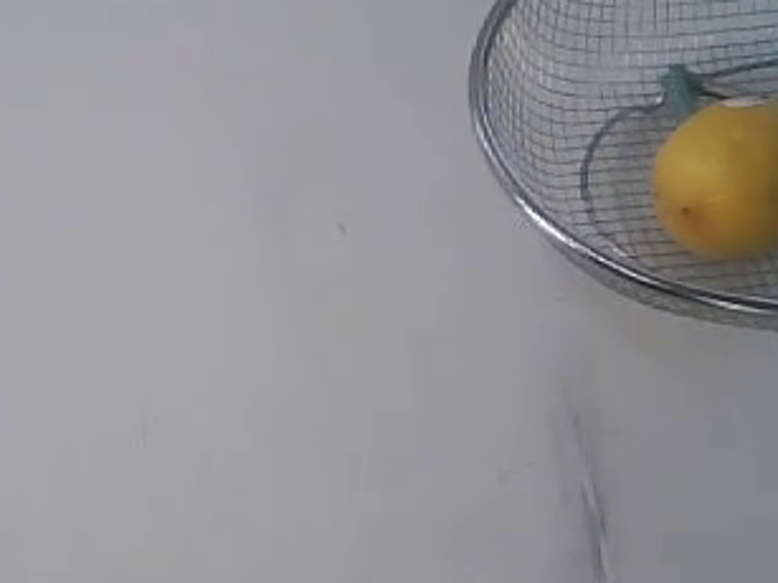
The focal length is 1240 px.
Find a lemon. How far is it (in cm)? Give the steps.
Position in the image: (743, 176)
Opposite edges: (742, 102), (742, 257)
Size in pixels = 257 - 102 = 155 px
Real size ≈ 5.5 cm
Distance = focal length × real size / size in pixels = 1240 × 5.5 / 155 = 44.0 cm
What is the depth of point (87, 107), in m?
0.56
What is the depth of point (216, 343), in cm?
48.9
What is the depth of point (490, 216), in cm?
51.2
